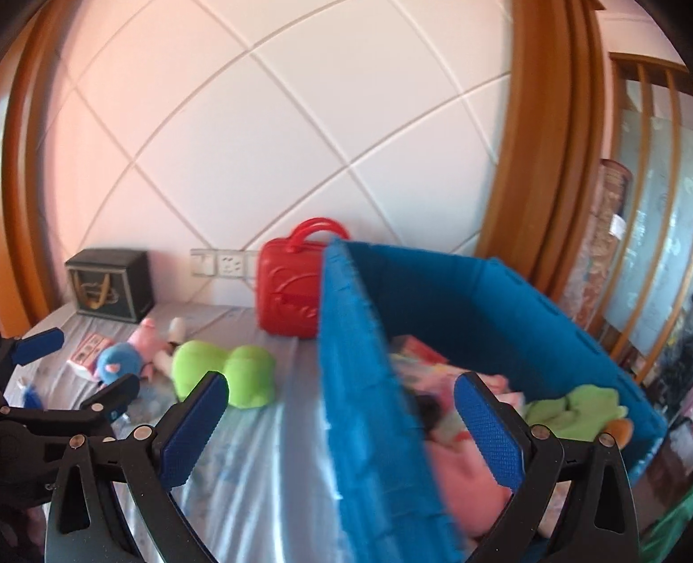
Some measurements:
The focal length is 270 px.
camera-to-point at (182, 371) distance - 16.2 inches.
farther one between the point at (132, 132) and the point at (565, 393) - The point at (132, 132).
the point at (375, 122) depth estimate - 24.6 inches.
distance between the point at (428, 255) and the point at (132, 132) - 32.4 inches.
the point at (323, 149) camera distance - 25.0 inches.
